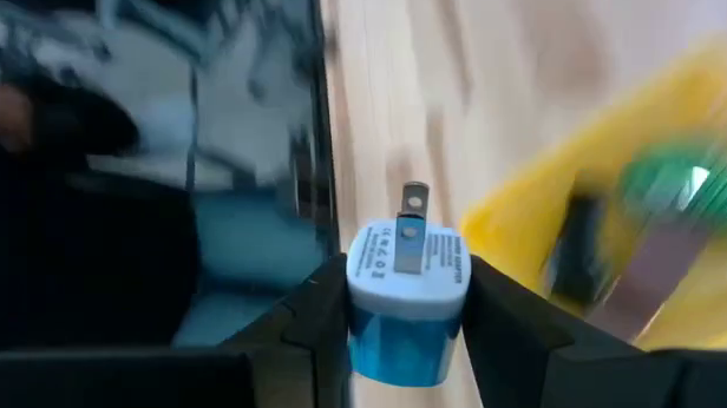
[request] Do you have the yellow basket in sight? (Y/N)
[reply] Y.
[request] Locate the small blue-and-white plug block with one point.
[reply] x=405, y=301
